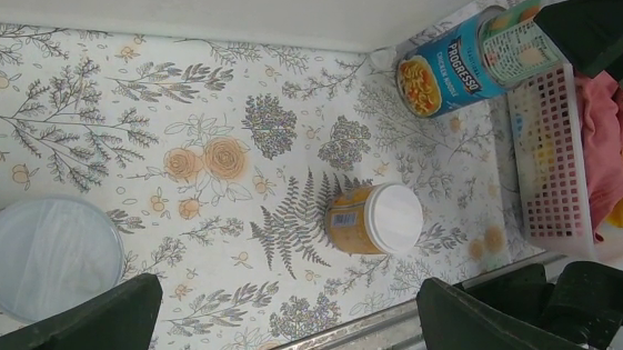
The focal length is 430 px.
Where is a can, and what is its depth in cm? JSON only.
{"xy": [443, 76], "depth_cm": 44.7}
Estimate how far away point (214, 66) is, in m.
0.39
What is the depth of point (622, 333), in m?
0.43
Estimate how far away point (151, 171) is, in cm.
35.8
